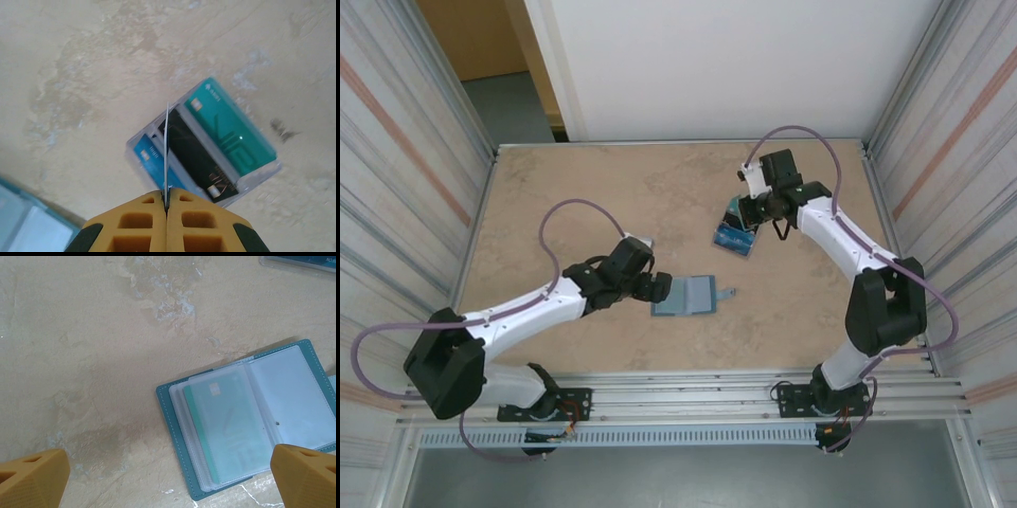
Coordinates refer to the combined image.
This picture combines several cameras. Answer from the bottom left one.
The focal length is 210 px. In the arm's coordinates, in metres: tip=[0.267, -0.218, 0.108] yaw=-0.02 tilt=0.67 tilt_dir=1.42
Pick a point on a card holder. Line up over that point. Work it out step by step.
Card holder: at (294, 397)
Where the gripper would land: (156, 440)
Gap right in the image ≈ 0.127 m
Gap up in the image ≈ 0.039 m
Image right, in the arm's axes = (cos(yaw), sin(yaw)) = (cos(-0.02), sin(-0.02)) = (1.000, -0.020)
Image up, in the arm's axes = (-sin(yaw), cos(yaw)) = (0.020, 1.000)
Move = gap right * image right + gap up * image up = 0.127 * (1.000, -0.020) + 0.039 * (0.020, 1.000) = (0.128, 0.036) m
Target = tip + move = (0.267, -0.218) + (0.128, 0.036) = (0.395, -0.182) m
Distance to move = sqrt(0.128^2 + 0.036^2) = 0.133 m
Lined up before the move (within 0.02 m)? 0.133 >= 0.02, so no
